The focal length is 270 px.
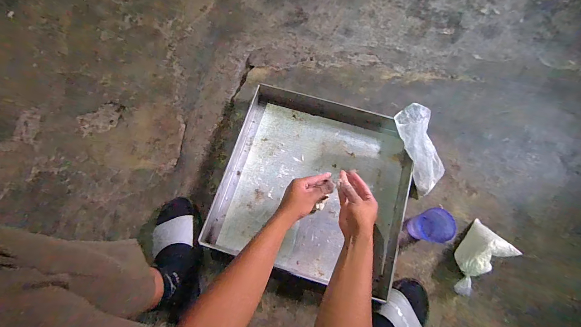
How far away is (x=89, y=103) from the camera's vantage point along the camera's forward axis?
80.2 centimetres

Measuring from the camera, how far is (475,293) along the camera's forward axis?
648 mm

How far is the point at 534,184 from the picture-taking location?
0.72 metres

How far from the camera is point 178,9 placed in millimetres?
884

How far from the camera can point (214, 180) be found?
72.8cm

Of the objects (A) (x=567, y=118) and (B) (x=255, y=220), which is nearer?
(B) (x=255, y=220)

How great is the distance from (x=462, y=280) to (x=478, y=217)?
0.17m

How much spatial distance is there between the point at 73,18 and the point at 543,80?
1.48 meters

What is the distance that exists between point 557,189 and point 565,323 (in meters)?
0.32

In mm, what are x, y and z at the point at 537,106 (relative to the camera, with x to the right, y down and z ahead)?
(721, -167, 789)

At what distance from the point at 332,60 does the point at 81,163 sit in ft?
2.57

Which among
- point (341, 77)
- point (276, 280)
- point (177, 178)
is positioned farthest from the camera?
point (341, 77)

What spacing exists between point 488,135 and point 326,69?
0.50m

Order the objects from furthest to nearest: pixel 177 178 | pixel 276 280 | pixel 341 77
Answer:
pixel 341 77 > pixel 177 178 > pixel 276 280

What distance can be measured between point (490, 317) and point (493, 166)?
0.38 m

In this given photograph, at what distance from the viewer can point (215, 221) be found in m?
0.69

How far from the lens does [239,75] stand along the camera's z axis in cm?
82.6

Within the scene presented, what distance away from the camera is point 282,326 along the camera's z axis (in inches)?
24.92

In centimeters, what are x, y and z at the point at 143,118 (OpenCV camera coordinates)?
(-42.5, -12.9, 78.2)

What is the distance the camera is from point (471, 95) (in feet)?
2.59

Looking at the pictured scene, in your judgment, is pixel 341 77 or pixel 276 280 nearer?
pixel 276 280

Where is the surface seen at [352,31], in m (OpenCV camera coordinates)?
(0.198, -0.423, 0.866)

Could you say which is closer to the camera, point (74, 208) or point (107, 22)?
point (74, 208)
